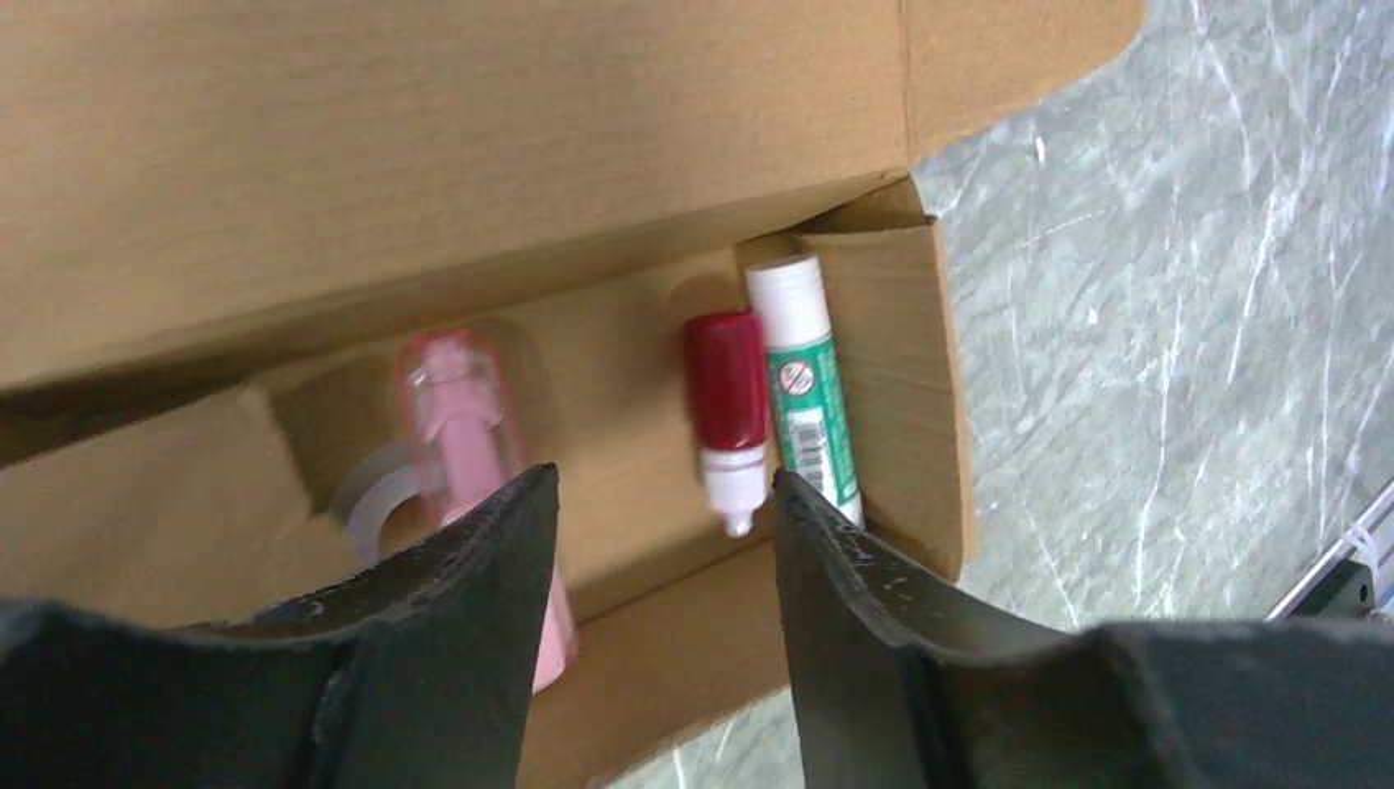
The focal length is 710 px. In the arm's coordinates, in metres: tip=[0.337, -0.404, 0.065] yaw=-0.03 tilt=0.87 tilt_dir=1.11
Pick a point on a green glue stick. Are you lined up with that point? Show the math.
Green glue stick: at (781, 283)
Where the gripper would land if lowered straight down: (601, 446)
Offset right in the image ≈ 0.042 m
Offset up in the image ≈ 0.043 m
Image right, in the arm's axes = (cos(yaw), sin(yaw)) = (cos(-0.03), sin(-0.03)) = (1.000, -0.030)
Image up, in the arm's axes = (-sin(yaw), cos(yaw)) = (0.030, 1.000)
Move = offset right × image right + offset up × image up = 0.042 × (1.000, -0.030) + 0.043 × (0.030, 1.000) = (0.043, 0.042) m
Target = tip + move = (0.337, -0.404) + (0.043, 0.042) = (0.380, -0.362) m
Distance to move = √(0.043² + 0.042²) = 0.060 m
Lined up (within 0.02 m)? 0.060 ≥ 0.02, so no
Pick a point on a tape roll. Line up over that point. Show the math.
Tape roll: at (380, 485)
Where the gripper would land if lowered straight down: (601, 446)
Offset right in the image ≈ -0.054 m
Offset up in the image ≈ -0.005 m
Image right, in the arm's axes = (cos(yaw), sin(yaw)) = (cos(-0.03), sin(-0.03)) = (1.000, -0.030)
Image up, in the arm's axes = (-sin(yaw), cos(yaw)) = (0.030, 1.000)
Move = offset right × image right + offset up × image up = -0.054 × (1.000, -0.030) + (-0.005) × (0.030, 1.000) = (-0.054, -0.003) m
Target = tip + move = (0.337, -0.404) + (-0.054, -0.003) = (0.283, -0.407) m
Distance to move = √((-0.054)² + (-0.003)²) = 0.054 m
Lined up to begin with (within 0.02 m)? 0.054 ≥ 0.02, so no
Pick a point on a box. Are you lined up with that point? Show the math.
Box: at (316, 176)
Where the gripper would land if lowered straight down: (601, 446)
Offset right in the image ≈ -0.063 m
Offset up in the image ≈ 0.055 m
Image right, in the arm's axes = (cos(yaw), sin(yaw)) = (cos(-0.03), sin(-0.03)) = (1.000, -0.030)
Image up, in the arm's axes = (-sin(yaw), cos(yaw)) = (0.030, 1.000)
Move = offset right × image right + offset up × image up = -0.063 × (1.000, -0.030) + 0.055 × (0.030, 1.000) = (-0.061, 0.057) m
Target = tip + move = (0.337, -0.404) + (-0.061, 0.057) = (0.276, -0.347) m
Distance to move = √((-0.061)² + 0.057²) = 0.083 m
Lined up (within 0.02 m)? 0.083 ≥ 0.02, so no
